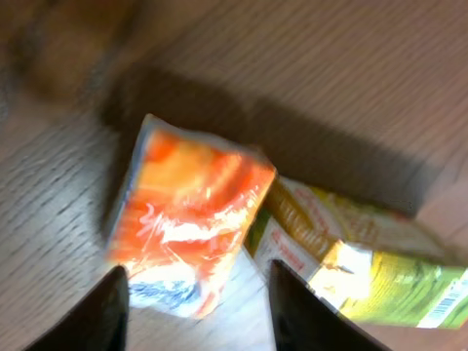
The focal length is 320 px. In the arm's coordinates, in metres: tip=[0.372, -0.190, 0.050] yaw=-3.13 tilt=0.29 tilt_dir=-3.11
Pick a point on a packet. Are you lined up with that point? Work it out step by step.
Packet: at (198, 179)
Where the gripper would land: (173, 245)
Gap right in the picture ≈ 0.009 m
Gap up in the picture ≈ 0.025 m
Picture right, in the arm's axes = (cos(yaw), sin(yaw)) = (cos(-3.13), sin(-3.13)) = (-1.000, -0.012)
Picture up, in the arm's axes = (-sin(yaw), cos(yaw)) = (0.012, -1.000)
Move = gap right · picture right + gap up · picture up = 0.009 · (-1.000, -0.012) + 0.025 · (0.012, -1.000) = (-0.009, -0.025) m
New position = tip + move = (0.372, -0.190) + (-0.009, -0.025) = (0.363, -0.215) m
Distance to move = √((-0.009)² + (-0.025)²) = 0.027 m
Lined up (within 0.02 m)? 0.027 ≥ 0.02, so no
